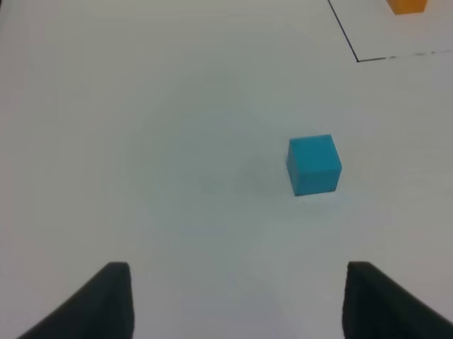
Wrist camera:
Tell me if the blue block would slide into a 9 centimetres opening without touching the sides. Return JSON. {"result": true}
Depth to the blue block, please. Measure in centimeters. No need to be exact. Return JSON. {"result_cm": 39}
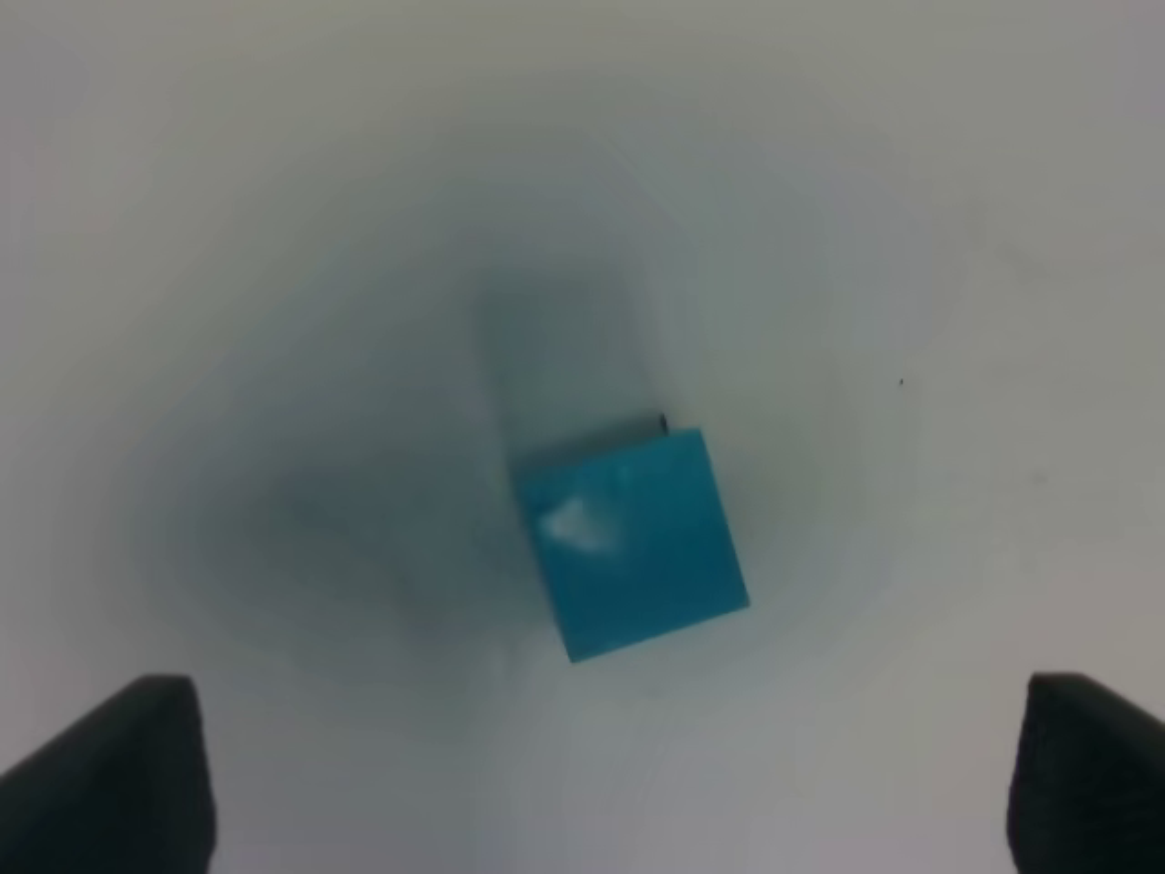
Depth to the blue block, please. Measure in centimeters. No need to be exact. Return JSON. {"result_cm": 23}
